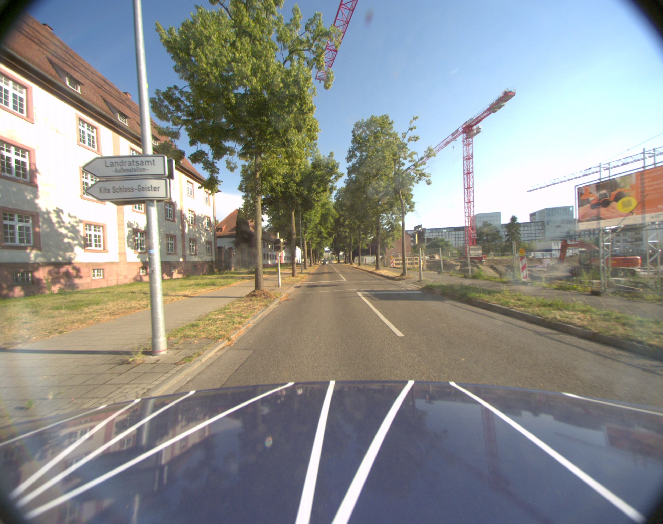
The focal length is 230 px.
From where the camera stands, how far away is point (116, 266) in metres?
16.7

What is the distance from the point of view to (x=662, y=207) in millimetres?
7952

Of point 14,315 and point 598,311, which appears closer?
point 598,311

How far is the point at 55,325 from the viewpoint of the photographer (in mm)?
6448

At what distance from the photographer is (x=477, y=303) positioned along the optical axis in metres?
7.79

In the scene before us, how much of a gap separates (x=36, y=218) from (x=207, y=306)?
1204cm

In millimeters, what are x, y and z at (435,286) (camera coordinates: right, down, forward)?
(5084, 1058, 11475)

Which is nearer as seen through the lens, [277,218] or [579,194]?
[579,194]

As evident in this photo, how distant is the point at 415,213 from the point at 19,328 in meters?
19.5

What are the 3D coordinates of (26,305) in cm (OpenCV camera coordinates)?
(-1171, 156, 891)

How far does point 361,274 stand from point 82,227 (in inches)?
805

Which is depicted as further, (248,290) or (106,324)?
(248,290)

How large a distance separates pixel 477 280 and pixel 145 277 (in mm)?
24515

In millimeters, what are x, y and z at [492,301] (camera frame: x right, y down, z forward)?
(5309, 1207, 7734)

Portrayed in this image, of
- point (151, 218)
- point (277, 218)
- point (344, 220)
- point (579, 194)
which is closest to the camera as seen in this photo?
point (579, 194)

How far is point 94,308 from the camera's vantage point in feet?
26.7

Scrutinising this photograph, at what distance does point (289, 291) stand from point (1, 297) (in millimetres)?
13021

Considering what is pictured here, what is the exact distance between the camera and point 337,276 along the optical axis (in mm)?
21219

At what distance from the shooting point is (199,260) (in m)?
27.8

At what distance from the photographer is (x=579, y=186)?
1032cm

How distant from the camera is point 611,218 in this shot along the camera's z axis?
9.32m

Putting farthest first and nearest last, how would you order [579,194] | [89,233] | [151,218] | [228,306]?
[151,218], [89,233], [579,194], [228,306]

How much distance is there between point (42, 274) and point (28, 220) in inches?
112
